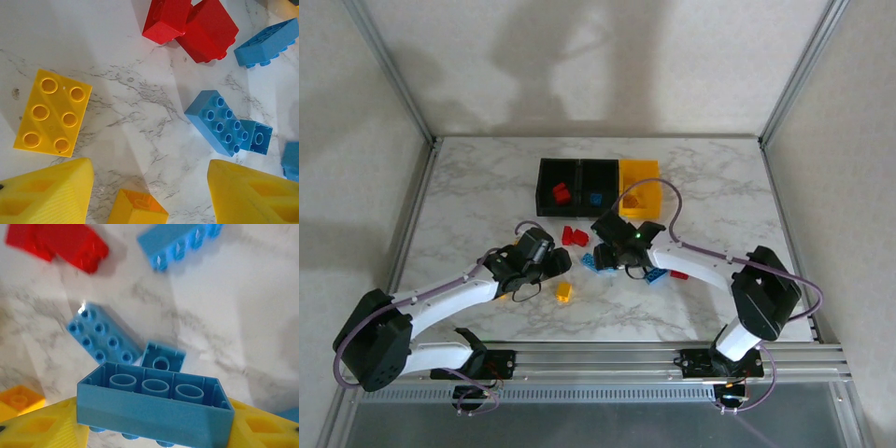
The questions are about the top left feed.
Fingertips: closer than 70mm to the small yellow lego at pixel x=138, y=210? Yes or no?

Yes

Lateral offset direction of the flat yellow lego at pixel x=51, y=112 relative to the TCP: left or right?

Left

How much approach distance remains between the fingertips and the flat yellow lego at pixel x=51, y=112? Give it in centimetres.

About 2.3cm

